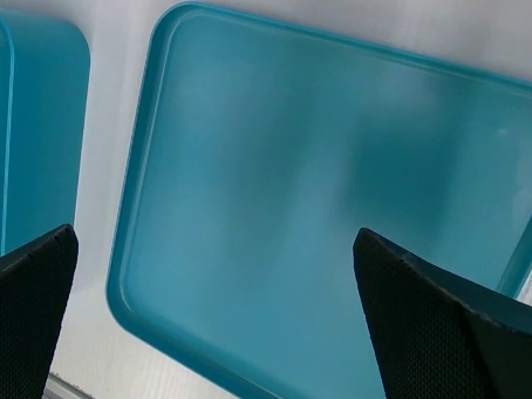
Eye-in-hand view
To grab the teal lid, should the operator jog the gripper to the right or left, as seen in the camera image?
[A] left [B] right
B
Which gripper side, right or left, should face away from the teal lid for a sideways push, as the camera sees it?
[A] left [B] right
A
